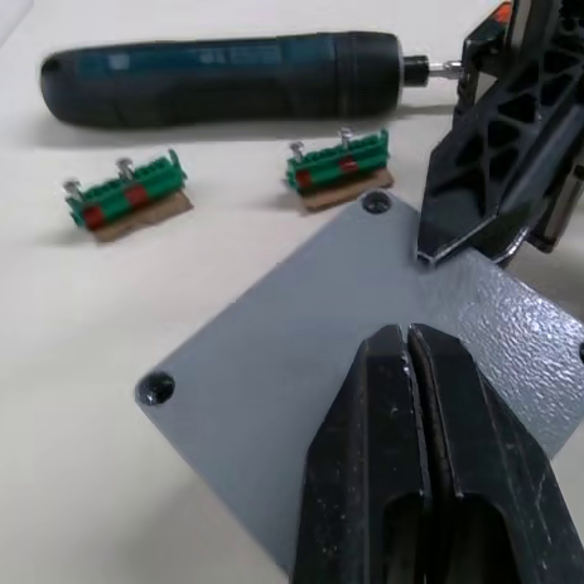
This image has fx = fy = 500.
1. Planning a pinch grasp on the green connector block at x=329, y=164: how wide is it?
Around 1.3 centimetres
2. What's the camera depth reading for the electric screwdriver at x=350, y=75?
Around 23.2 centimetres
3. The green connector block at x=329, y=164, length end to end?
Around 4.7 centimetres
